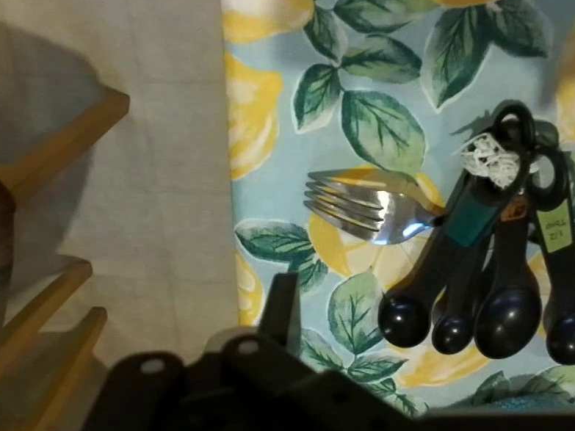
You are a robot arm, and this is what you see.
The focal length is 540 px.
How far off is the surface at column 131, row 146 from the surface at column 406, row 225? 0.934 metres
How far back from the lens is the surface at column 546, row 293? 0.290 metres
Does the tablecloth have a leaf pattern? Yes, it has green leaves.
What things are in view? A fork, black measuring spoons with colored labels, a lemon-patterned tablecloth, wooden legs over a tiled floor, and part of a black gripper.
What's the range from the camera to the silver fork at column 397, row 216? 0.276 metres
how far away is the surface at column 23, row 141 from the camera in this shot 1.152 metres
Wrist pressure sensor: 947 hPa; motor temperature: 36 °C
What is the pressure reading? 947 hPa
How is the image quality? The photo is somewhat dim and slightly soft, with the gripper dark and blurry in the foreground.
